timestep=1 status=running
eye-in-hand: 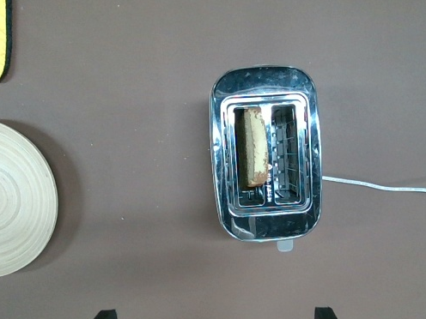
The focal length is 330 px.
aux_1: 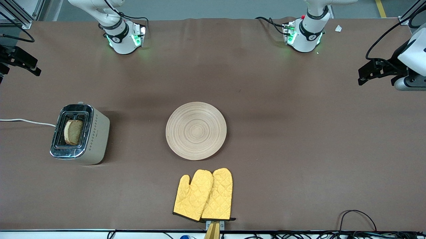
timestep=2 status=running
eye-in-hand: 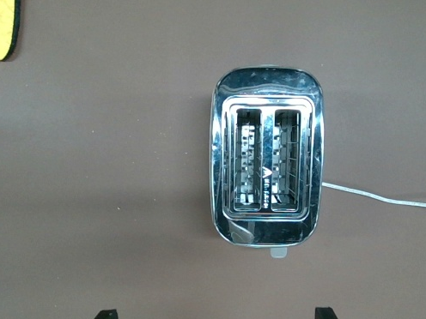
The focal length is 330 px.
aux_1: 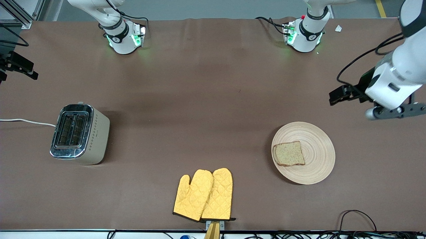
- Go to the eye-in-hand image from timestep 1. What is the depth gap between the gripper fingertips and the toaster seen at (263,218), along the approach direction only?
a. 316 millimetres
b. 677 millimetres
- a. 316 millimetres
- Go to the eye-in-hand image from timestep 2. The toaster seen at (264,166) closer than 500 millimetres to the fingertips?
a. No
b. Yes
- b. Yes
